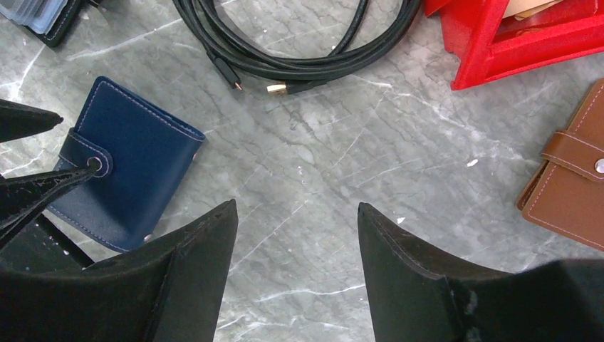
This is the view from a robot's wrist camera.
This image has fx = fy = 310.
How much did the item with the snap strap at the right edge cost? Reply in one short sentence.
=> The photo can't show what it cost.
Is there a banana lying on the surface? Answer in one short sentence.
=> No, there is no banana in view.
Determine how far the end effector tips are from the card holder located at 135,171. Report lengths in cm. Use a full sentence.
=> From the fingertips, the distance to the card holder located at 135,171 comes to 12.7 cm.
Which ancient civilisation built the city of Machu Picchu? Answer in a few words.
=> The Inca civilisation
Right or left: which way to slide the gripper toward the brown wallet located at 570,178? Use a full sentence.
=> Horizontally, the brown wallet located at 570,178 is offset from the gripper to the right.
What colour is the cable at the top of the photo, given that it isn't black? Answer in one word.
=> Black
